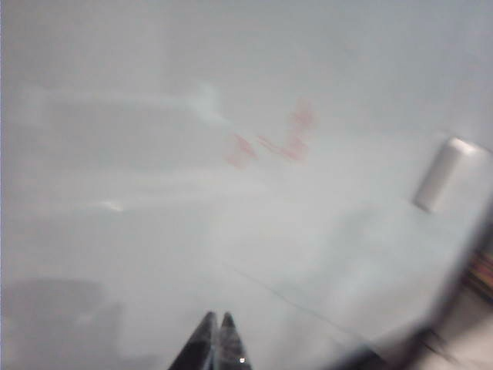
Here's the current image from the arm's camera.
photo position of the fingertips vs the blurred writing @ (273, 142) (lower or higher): Lower
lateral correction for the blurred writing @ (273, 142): Right
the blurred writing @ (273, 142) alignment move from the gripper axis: 29 millimetres to the right / 59 millimetres down
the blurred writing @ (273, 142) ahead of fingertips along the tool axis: 281 millimetres
